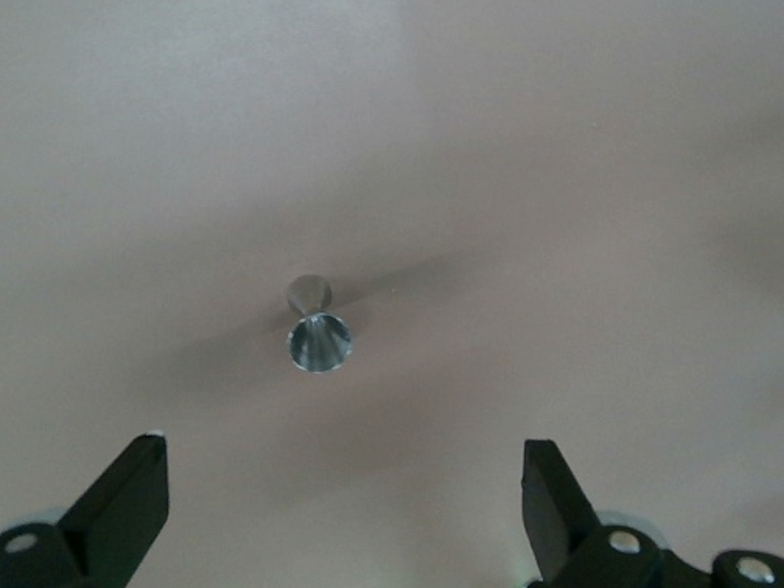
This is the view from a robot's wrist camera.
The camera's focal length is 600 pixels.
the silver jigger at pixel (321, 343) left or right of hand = left
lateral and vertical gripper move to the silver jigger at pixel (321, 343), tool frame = left by 2 inches, down by 2 inches
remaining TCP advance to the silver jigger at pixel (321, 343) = 12 inches
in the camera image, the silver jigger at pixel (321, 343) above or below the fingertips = above
